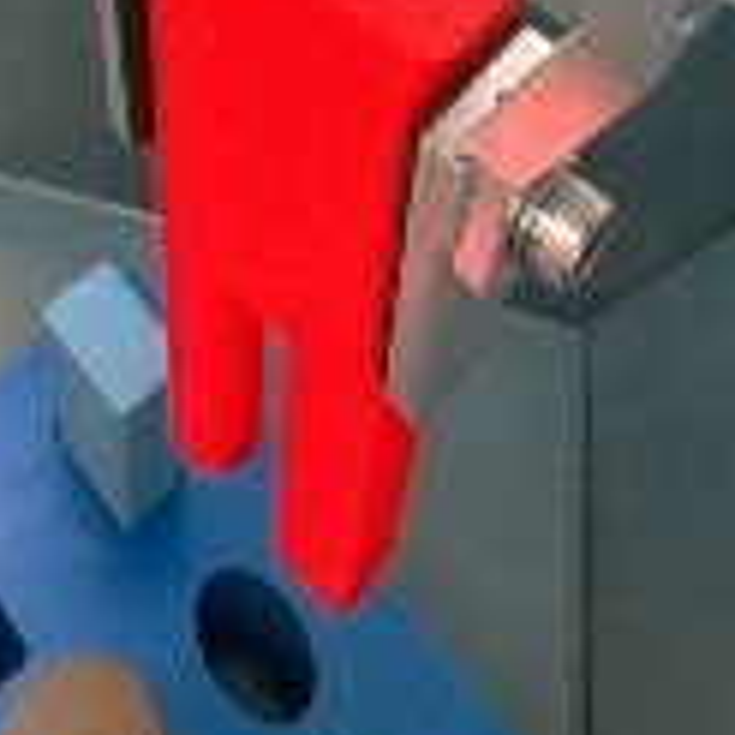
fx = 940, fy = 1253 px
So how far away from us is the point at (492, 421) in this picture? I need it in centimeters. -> Somewhere near 41.2 cm.
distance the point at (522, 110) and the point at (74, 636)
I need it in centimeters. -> Straight line: 22.4 cm.
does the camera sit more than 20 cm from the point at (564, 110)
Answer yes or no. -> no
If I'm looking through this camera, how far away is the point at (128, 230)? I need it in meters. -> It's 0.427 m away.
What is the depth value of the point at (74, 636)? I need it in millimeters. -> Maybe 282 mm.
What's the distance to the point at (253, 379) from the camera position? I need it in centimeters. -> The camera is 18.3 cm from the point at (253, 379).
